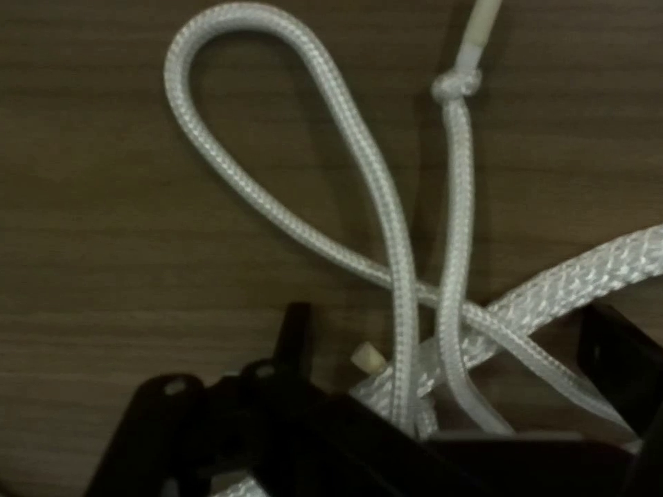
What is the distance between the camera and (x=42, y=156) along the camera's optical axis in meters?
0.153

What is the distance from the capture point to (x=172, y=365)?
6.66 inches

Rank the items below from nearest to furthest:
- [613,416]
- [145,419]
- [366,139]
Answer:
1. [145,419]
2. [366,139]
3. [613,416]

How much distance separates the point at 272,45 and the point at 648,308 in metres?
0.138

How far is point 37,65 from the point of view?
5.73 inches

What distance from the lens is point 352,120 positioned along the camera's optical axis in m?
0.135

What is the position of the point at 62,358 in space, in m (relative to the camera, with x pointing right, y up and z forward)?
(-0.088, -0.036, 0.171)

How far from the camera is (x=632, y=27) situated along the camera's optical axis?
13.3cm

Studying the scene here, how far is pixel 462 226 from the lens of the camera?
0.451ft

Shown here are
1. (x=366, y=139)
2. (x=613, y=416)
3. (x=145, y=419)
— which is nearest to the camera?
(x=145, y=419)

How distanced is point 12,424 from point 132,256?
0.078 metres

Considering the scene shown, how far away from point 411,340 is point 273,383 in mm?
46

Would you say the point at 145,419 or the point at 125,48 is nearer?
the point at 145,419

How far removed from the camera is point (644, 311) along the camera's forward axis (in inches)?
6.11

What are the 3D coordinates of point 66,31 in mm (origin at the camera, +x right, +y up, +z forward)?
(-73, 60, 143)

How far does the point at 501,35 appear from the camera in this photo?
0.136m

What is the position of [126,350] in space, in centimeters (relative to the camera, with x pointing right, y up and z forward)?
(-6.7, -3.3, 16.9)

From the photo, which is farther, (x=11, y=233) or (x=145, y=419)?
(x=11, y=233)

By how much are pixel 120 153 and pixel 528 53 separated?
11.9 centimetres

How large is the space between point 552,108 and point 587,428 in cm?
10.6

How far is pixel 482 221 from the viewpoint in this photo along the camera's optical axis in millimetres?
149

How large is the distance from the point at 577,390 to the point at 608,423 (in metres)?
0.026

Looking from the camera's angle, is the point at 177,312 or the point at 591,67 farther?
the point at 177,312
